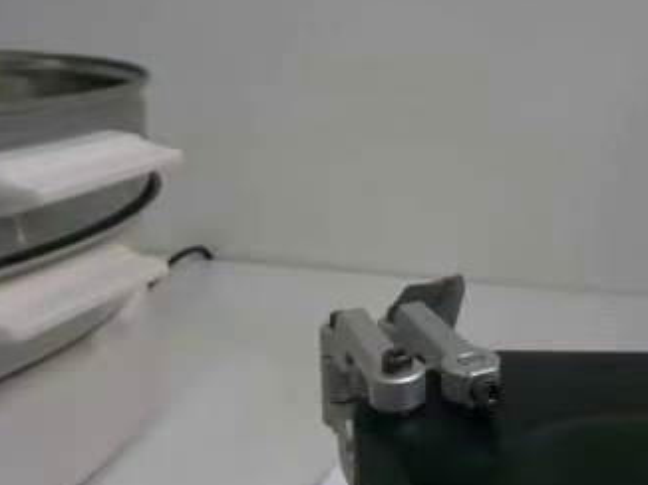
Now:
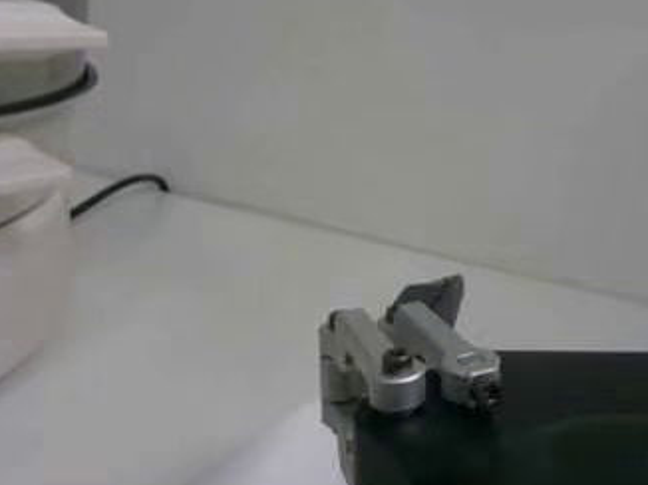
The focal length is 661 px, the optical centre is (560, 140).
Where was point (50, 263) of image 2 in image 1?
[146, 342]
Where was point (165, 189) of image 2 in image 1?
[210, 257]
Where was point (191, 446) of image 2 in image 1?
[291, 477]
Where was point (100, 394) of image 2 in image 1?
[206, 446]
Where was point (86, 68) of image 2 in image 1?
[151, 172]
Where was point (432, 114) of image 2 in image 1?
[442, 159]
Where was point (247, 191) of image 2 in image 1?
[284, 250]
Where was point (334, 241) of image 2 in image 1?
[370, 284]
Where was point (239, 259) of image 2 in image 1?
[291, 313]
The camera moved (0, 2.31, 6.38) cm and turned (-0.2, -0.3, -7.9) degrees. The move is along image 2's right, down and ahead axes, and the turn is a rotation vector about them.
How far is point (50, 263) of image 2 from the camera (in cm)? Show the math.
Same point in image 1: (146, 342)
Lens distortion: small
With the camera's turn undone = (146, 342) rotated by (0.2, 0.3, 7.9) degrees = (128, 281)
Shift in x = 128 − 50 = 78 px
Pixels from centre = 128 − 560 = -432 px
Depth = (focal length × move right − pixels from centre × move ahead) / shift = (661 × 0 − (-432) × 6.38) / 78 = (0 − (-2756.16)) / 78 = 2756.16 / 78 = 35.3 cm
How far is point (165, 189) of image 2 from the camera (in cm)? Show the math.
Same point in image 1: (210, 257)
Lens distortion: small
With the camera's turn undone = (210, 257) rotated by (0.2, 0.3, 7.9) degrees = (202, 206)
Shift in x = 202 − 165 = 37 px
Pixels from centre = 202 − 560 = -358 px
Depth = (focal length × move right − pixels from centre × move ahead) / shift = (661 × 0 − (-358) × 6.38) / 37 = (0 − (-2284.04)) / 37 = 2284.04 / 37 = 61.7 cm
